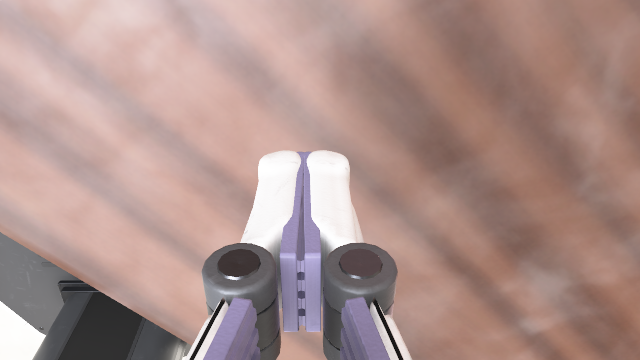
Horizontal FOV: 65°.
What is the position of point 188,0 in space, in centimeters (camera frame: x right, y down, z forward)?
(-4.4, -6.0, 16.8)

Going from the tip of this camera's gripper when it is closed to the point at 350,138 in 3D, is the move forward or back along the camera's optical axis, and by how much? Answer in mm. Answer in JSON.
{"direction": "forward", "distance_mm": 59}

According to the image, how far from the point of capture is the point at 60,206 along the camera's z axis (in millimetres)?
213

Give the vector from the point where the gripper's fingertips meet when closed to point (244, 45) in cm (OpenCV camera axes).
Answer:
(-2.2, -5.6, 4.0)

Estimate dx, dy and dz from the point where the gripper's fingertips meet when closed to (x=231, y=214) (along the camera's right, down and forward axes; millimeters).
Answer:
(-34, 5, 79)

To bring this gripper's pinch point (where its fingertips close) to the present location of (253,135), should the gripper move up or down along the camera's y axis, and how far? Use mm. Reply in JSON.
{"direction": "up", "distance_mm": 27}

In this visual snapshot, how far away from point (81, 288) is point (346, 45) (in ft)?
2.84

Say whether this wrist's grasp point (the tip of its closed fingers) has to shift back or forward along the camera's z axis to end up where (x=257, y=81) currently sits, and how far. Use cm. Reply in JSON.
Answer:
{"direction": "forward", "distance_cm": 4.7}

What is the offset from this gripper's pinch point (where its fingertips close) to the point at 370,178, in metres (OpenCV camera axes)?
(0.025, -0.010, 0.069)

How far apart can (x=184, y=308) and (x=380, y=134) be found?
13.1 cm

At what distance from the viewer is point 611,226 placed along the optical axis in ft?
0.72

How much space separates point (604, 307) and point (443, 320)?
0.08 meters

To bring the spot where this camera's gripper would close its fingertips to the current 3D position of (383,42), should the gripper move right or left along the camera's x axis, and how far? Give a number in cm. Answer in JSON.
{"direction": "right", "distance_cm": 2.6}

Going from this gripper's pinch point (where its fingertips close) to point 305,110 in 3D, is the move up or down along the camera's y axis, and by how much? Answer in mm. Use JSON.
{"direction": "up", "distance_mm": 35}

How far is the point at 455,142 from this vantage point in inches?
7.73

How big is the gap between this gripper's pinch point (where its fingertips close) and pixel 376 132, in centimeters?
6.9

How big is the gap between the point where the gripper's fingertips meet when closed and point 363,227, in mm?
87

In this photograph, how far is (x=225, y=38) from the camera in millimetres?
175

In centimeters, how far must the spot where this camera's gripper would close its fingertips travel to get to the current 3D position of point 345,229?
2.6

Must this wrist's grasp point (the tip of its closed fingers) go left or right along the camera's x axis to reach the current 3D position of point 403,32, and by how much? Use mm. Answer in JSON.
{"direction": "right", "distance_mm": 33}
